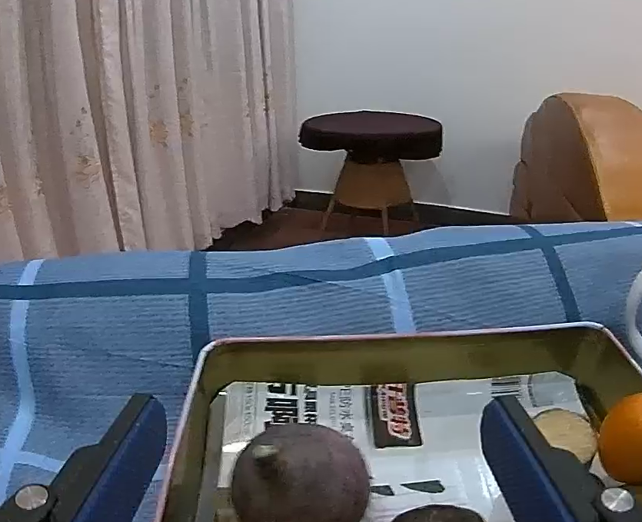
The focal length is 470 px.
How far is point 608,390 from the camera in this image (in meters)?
0.204

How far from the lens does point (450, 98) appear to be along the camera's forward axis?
2.232 m

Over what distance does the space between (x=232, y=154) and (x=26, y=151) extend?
3.553ft

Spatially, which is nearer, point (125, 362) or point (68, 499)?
point (68, 499)

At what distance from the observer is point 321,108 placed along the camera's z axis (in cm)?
246.1

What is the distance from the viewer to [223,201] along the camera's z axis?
80.95 inches

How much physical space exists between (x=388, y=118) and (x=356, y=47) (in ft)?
1.668

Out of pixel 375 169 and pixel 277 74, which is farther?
pixel 277 74

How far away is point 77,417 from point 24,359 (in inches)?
1.76

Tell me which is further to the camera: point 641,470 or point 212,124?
point 212,124

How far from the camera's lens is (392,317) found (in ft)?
0.799

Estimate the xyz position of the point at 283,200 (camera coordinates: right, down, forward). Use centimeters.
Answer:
(-20.0, -32.4, 250.7)

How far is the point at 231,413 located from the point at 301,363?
0.138ft

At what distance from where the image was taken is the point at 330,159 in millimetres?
2528

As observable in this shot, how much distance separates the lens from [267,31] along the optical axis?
80.96 inches

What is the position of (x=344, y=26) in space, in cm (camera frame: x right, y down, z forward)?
(12.3, -121.2, 223.1)

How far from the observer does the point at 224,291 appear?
0.805 ft

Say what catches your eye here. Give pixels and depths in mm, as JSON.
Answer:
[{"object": "tin", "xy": [394, 348], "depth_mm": 214}, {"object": "table", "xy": [48, 329], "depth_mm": 222}]
